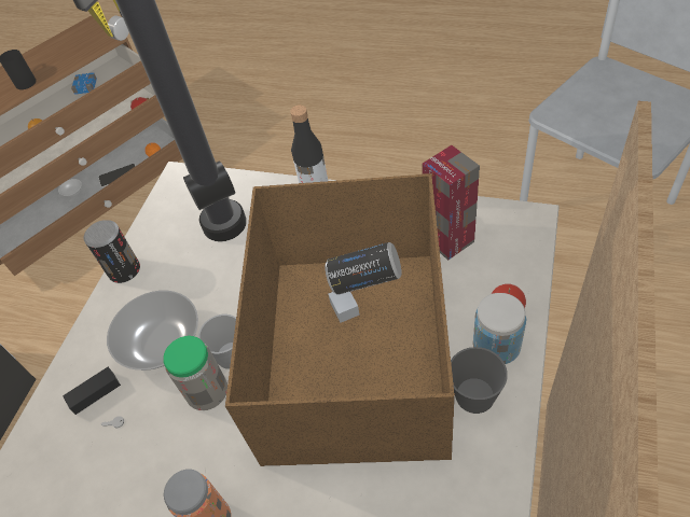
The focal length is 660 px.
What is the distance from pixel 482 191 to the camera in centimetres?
254.2

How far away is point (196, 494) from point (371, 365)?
0.368 m

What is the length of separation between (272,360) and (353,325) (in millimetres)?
155

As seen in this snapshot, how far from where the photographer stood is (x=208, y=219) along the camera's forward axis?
1326 millimetres

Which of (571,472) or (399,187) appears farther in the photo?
(571,472)

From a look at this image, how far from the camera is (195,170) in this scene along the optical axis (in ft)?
3.949

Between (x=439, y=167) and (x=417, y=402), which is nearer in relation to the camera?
(x=417, y=402)

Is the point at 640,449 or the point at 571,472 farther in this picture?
the point at 571,472

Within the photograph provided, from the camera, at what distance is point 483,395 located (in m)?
1.067

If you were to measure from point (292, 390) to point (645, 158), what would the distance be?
0.671 meters

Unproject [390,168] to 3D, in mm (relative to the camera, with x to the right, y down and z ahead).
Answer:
(186, -366, 2672)

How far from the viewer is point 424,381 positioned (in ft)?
3.591

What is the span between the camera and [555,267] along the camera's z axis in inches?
90.05

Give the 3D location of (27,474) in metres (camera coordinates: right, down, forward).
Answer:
(-0.519, 0.354, 1.076)

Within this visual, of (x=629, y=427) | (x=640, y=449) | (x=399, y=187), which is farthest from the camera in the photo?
(x=399, y=187)

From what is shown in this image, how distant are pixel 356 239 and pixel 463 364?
1.013 ft

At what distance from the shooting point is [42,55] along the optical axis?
246.5cm

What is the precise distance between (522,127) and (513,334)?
188.6 centimetres

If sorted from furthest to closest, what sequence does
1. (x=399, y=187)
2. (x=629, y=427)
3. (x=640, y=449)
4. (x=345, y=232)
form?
1. (x=345, y=232)
2. (x=399, y=187)
3. (x=629, y=427)
4. (x=640, y=449)

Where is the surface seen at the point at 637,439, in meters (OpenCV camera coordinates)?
(0.331, 0.206, 0.745)

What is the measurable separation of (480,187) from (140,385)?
1727 mm

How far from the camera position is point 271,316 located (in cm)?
116.9

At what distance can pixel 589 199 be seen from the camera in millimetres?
2456
